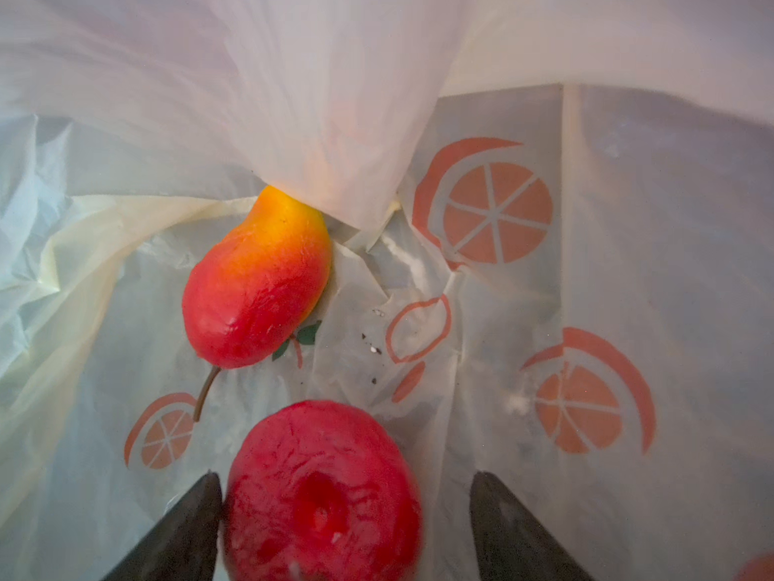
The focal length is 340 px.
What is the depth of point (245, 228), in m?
0.143
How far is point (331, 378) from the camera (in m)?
0.150
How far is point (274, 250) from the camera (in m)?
0.138
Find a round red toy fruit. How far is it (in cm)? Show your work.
Position in the image: (324, 509)
Endpoints: (227, 494), (418, 494)
Size in pixels = 418 − 227 = 191 px
Physical size ≈ 5.2 cm
Distance from the camera = focal length × physical size / size in pixels = 340 × 5.2 / 191 = 9.3 cm
